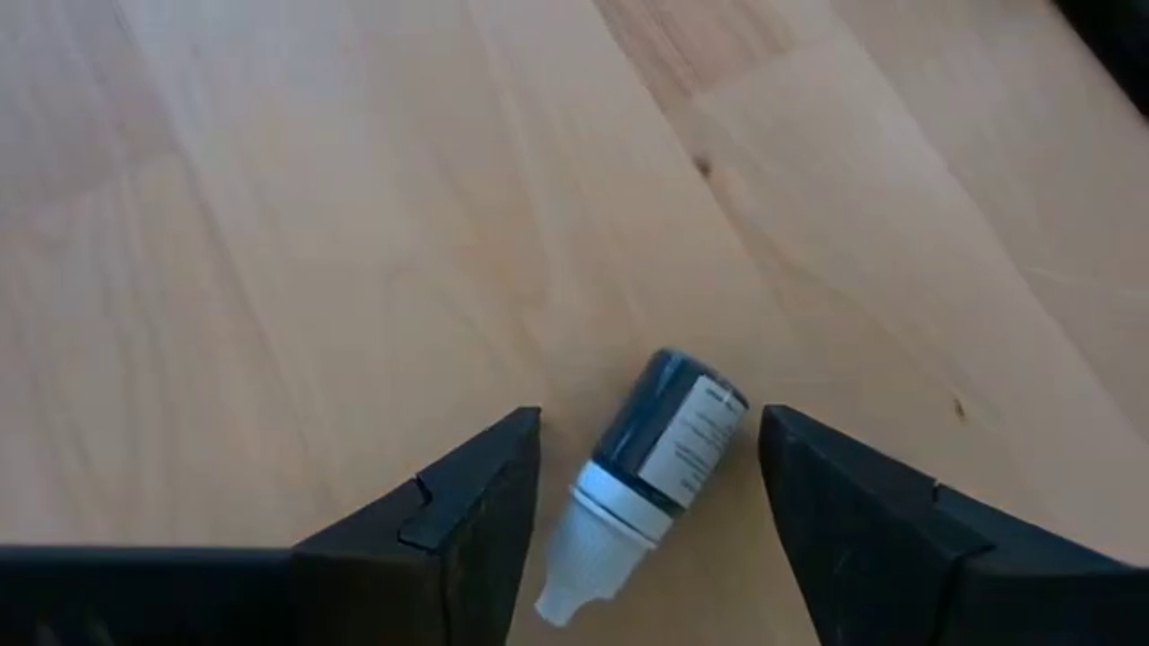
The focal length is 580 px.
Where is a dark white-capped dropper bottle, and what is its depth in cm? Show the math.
Pixel: (659, 449)
Edges: (583, 466), (672, 521)
Apparent span = √((672 - 583)² + (521 - 466)²) = 105 px
Physical span ≈ 1.7 cm
Distance from the camera = focal length × physical span / apparent span = 580 × 1.7 / 105 = 9.4 cm
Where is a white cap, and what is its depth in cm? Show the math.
Pixel: (613, 526)
Edges: (556, 531), (625, 580)
Apparent span = √((625 - 556)² + (580 - 531)²) = 85 px
Physical span ≈ 1.4 cm
Distance from the camera = focal length × physical span / apparent span = 580 × 1.4 / 85 = 9.6 cm
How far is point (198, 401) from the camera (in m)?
0.111
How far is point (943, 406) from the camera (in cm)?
11.4
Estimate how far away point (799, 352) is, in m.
0.115
